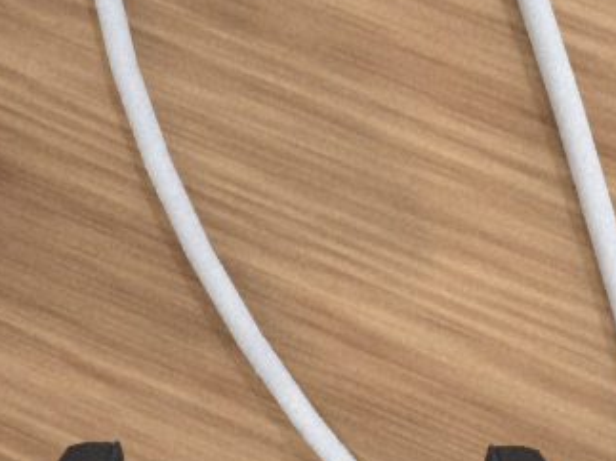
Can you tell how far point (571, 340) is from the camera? 145mm
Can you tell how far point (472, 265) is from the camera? 148mm
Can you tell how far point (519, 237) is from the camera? 147mm
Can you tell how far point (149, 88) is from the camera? 157mm
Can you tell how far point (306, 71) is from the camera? 152mm
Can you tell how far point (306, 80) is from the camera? 152mm
